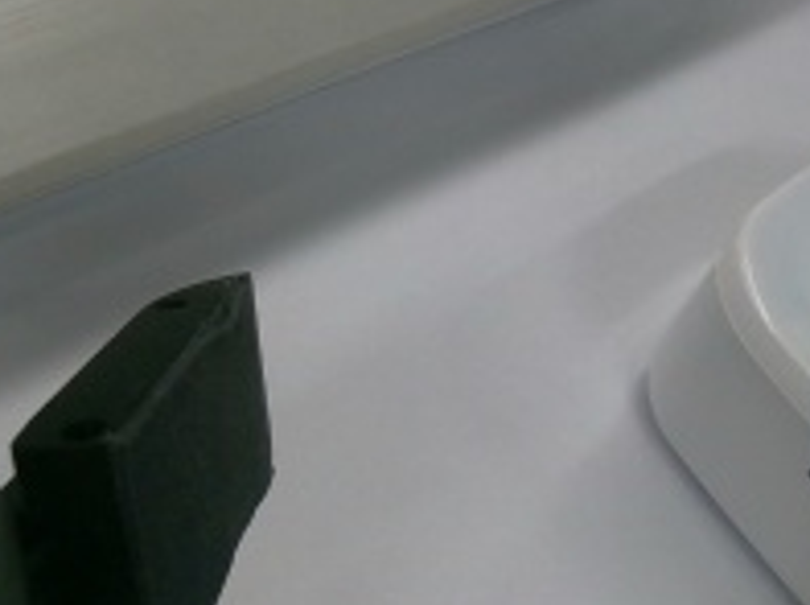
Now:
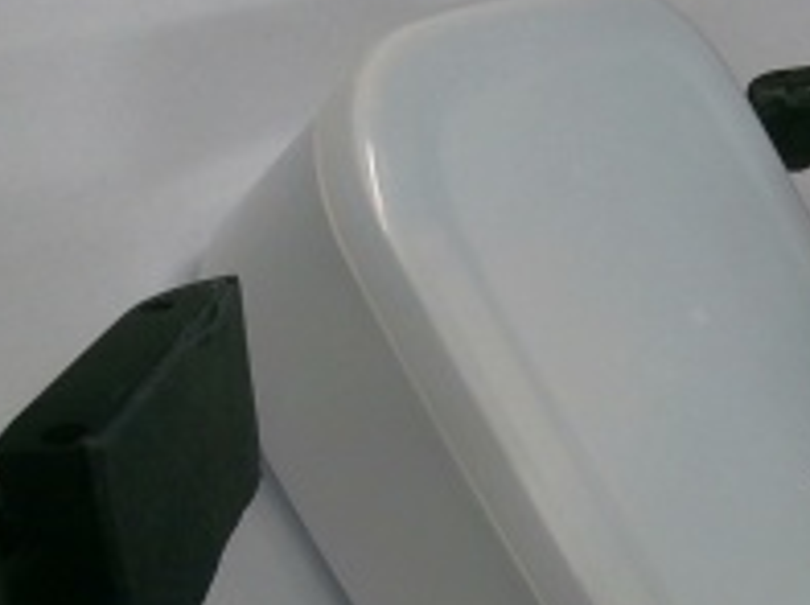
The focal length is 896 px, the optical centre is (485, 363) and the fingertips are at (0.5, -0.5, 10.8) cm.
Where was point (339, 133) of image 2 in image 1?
[730, 259]
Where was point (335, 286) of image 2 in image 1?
[742, 362]
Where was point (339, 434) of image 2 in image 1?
[766, 467]
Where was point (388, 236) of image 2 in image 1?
[769, 326]
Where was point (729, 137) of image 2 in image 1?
out of view
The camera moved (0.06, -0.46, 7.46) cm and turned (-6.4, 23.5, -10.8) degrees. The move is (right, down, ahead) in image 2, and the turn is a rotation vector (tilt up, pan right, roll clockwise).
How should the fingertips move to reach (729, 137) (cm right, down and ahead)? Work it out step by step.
In image 1: out of view, so can't triangulate
Estimated depth ≈ 18.1 cm
Right of the camera = (x - centre x) × depth / focal length = (729 - 485) × 18.1 / 896 = 4.9 cm
Down from the camera = (y - centre y) × depth / focal length = (137 - 363) × 18.1 / 896 = -4.6 cm
From the fingertips = (right, down, depth) - fingertips = (4.9, -4.6, 18.1) - (0.5, -0.5, 10.8) = (4.4, -4.1, 7.3) cm
Between the fingers? no
